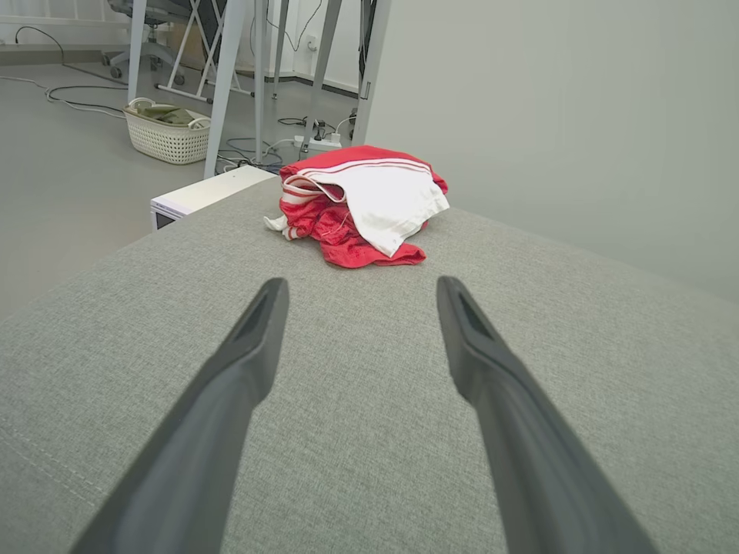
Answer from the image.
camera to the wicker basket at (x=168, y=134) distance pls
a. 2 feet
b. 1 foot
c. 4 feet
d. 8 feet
c
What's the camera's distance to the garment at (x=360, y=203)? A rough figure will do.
1 foot.
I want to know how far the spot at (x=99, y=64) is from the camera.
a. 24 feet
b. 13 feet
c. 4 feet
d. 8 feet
d
